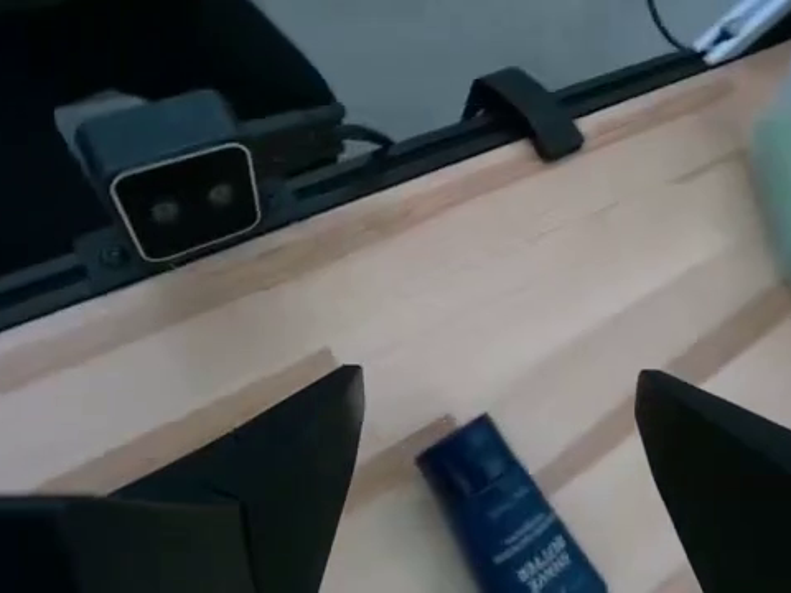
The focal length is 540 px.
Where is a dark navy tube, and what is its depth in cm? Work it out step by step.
Position in the image: (521, 549)
Edge pixels: (465, 555), (545, 500)
Apparent size = √((545 − 465)² + (555 − 500)²) = 97 px
Physical size ≈ 3.0 cm
Distance = focal length × physical size ÷ apparent size = 540 × 3.0 ÷ 97 = 16.7 cm
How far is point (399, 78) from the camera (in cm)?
29.2
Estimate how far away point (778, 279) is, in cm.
26.9
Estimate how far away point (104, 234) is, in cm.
19.4
